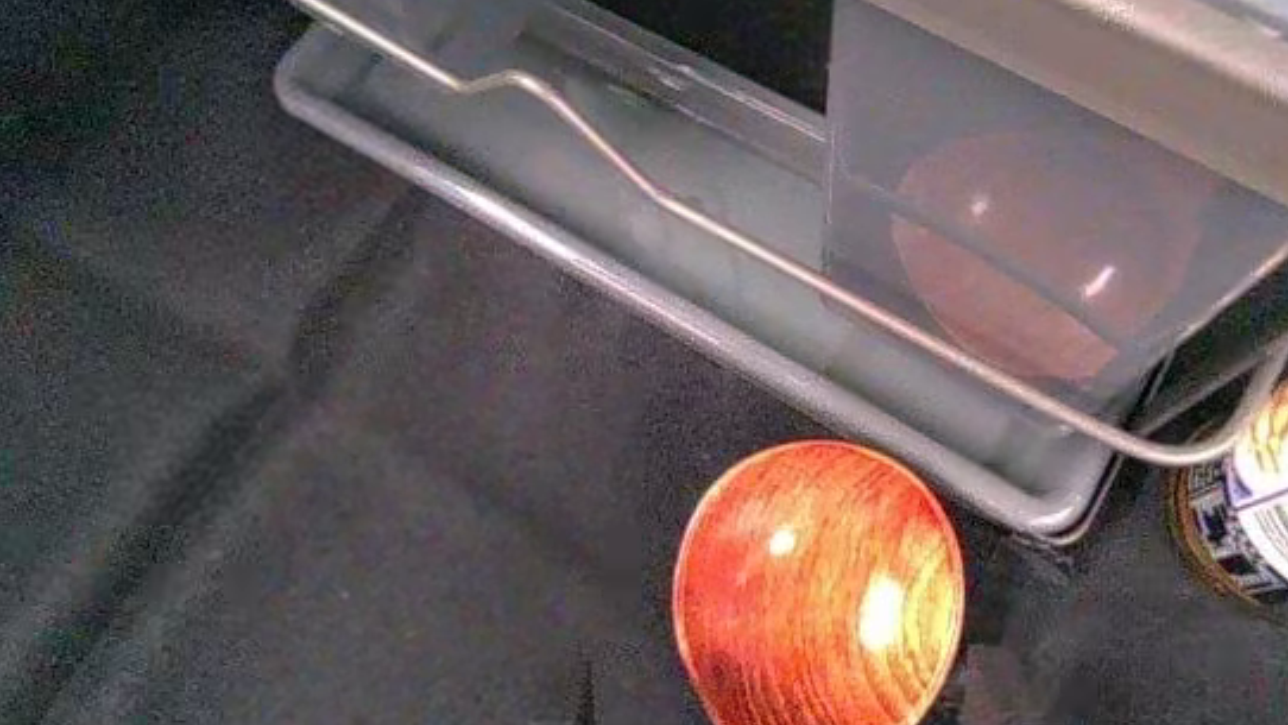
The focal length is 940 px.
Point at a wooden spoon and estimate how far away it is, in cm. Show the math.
Pixel: (821, 583)
Edge pixels: (700, 693), (964, 599)
Span in the image = √((964 - 700)² + (693 - 599)²) = 280 px
Actual span ≈ 5.9 cm
Depth = focal length × actual span / span in the image = 940 × 5.9 / 280 = 19.8 cm
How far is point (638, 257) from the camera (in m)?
0.236
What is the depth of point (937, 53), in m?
0.107
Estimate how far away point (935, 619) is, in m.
0.195
